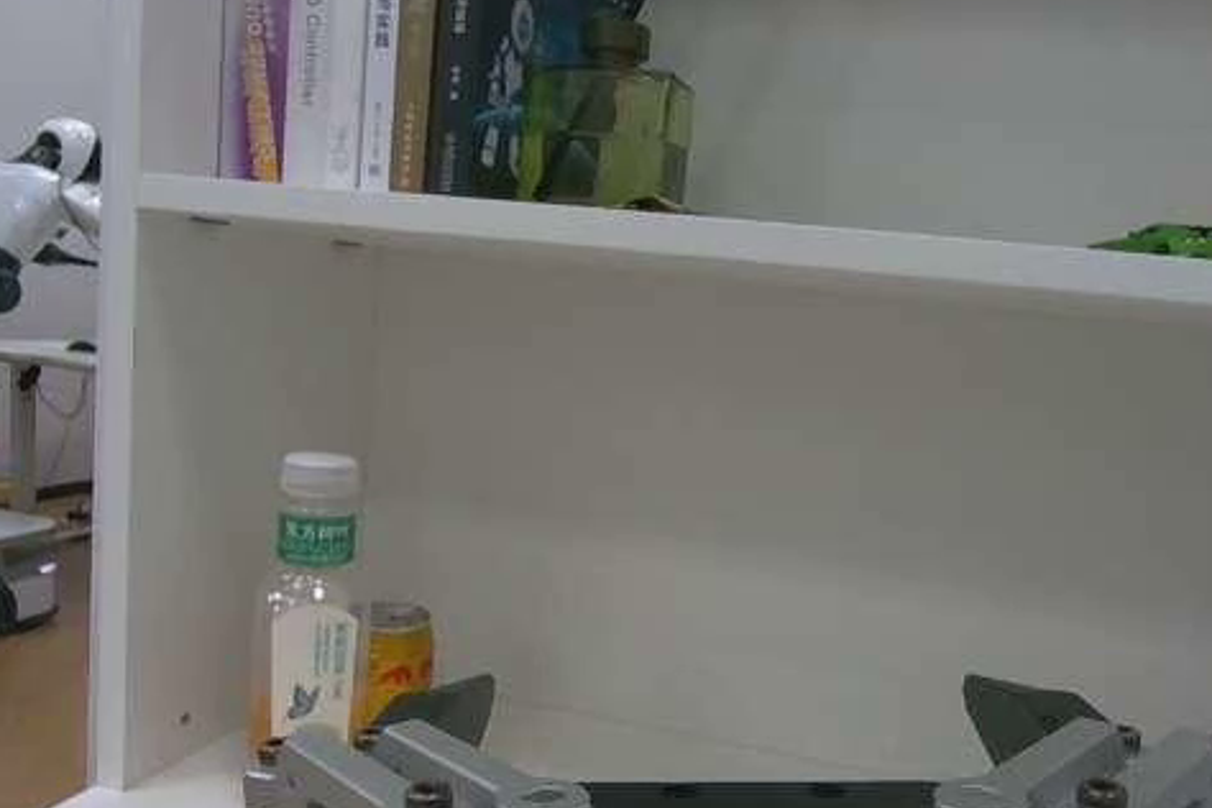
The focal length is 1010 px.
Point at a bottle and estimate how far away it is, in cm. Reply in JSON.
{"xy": [308, 617], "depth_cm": 53.4}
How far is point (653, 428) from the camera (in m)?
0.71
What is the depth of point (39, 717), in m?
2.26
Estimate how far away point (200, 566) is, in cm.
60.8
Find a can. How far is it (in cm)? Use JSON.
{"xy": [400, 627], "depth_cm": 63.1}
